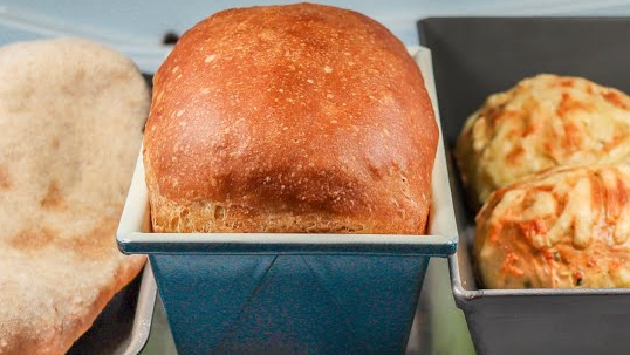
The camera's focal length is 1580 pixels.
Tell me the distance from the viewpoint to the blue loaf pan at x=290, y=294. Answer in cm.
The camera sees the blue loaf pan at x=290, y=294 at a depth of 59.2 cm.
